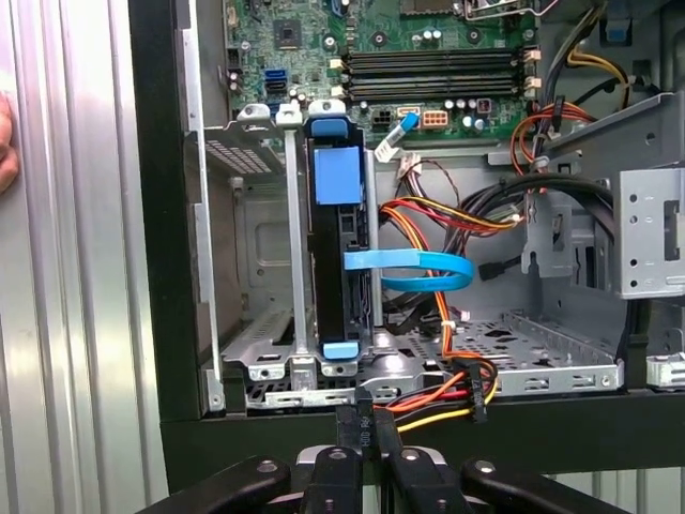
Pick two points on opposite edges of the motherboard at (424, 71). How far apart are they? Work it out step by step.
Physical size ~ 23.2 cm
Opposite edges: (227, 71), (533, 71)
Size in pixels = 533 - 227 = 306 px
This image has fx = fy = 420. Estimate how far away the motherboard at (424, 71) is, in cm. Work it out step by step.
Distance = focal length * physical size / size in pixels = 420 * 23.2 / 306 = 31.8 cm
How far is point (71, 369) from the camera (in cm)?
36.4
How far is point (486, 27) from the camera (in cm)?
33.2
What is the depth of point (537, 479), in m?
0.097
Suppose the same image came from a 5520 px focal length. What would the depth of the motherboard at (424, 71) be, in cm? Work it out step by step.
Distance = focal length * physical size / size in pixels = 5520 * 23.2 / 306 = 418.5 cm
